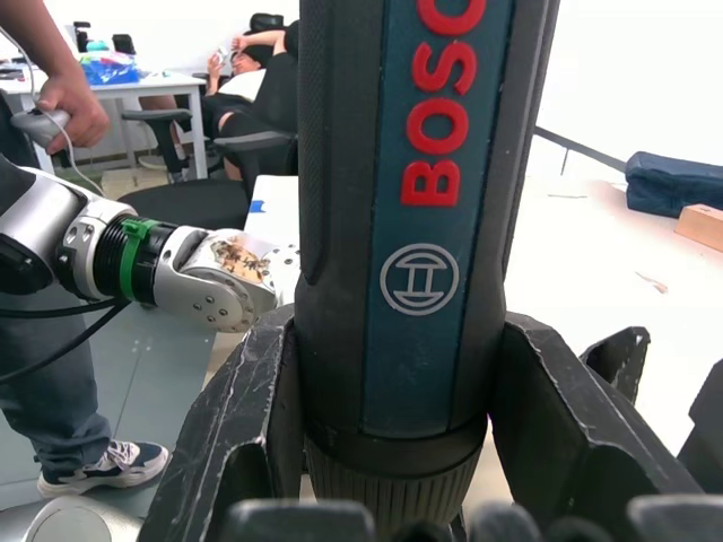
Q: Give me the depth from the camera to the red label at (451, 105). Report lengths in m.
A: 0.058 metres
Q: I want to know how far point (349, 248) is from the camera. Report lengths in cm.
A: 6.5 centimetres
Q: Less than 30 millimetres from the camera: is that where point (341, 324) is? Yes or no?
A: no
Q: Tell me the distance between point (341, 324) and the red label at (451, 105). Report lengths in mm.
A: 35 millimetres
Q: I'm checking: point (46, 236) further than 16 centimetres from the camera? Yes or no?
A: yes
